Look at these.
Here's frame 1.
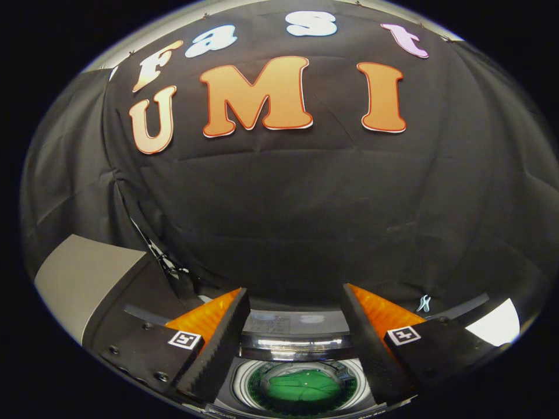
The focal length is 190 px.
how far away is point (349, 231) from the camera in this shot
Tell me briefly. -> Approximately 719 millimeters.
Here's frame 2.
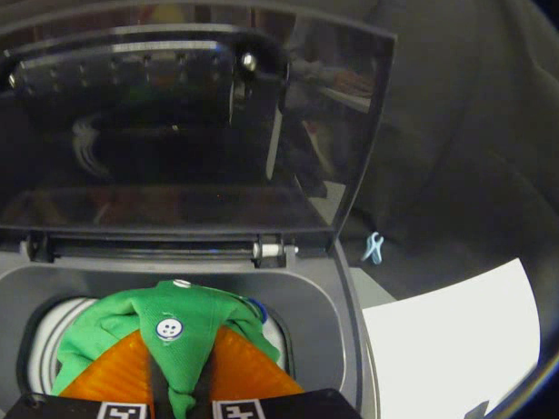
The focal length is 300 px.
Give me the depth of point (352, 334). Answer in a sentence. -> The camera is 250 millimeters from point (352, 334).
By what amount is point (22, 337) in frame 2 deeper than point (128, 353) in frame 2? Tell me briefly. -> Something like 113 millimeters.
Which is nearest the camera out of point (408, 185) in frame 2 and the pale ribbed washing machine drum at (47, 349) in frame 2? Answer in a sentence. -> That's the pale ribbed washing machine drum at (47, 349) in frame 2.
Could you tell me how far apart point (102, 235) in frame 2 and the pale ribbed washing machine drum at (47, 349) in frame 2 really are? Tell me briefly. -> ~179 millimeters
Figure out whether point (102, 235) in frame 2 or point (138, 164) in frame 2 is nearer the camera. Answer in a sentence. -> Point (138, 164) in frame 2 is nearer.
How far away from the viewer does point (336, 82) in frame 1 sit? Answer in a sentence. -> That's 488 millimeters.
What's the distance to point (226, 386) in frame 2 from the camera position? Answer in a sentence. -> I'd say 86 millimeters.
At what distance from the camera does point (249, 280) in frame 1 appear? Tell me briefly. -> Looks like 947 millimeters.
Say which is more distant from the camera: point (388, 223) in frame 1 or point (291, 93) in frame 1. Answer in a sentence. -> Point (388, 223) in frame 1 is farther.
